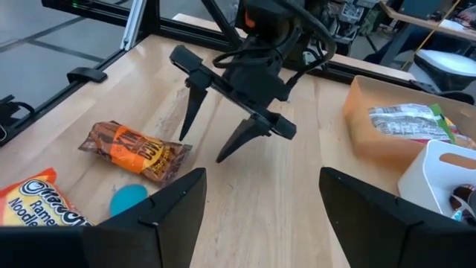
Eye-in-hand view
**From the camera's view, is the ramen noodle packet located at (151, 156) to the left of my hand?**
Yes

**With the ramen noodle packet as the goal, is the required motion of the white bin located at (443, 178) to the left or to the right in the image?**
Left

